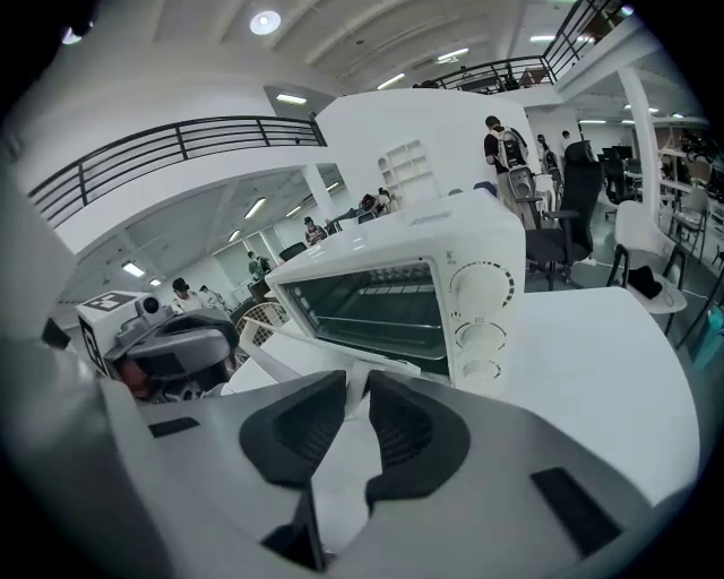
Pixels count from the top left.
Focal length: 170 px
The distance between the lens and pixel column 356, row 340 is 0.33 meters.
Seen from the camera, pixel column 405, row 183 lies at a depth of 2.87 meters.
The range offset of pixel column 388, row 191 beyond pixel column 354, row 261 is 2.91 meters.
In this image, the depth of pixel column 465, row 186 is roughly 2.46 meters.
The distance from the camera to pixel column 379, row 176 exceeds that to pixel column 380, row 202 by 0.52 meters.
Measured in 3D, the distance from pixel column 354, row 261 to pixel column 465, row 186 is 3.40 meters.
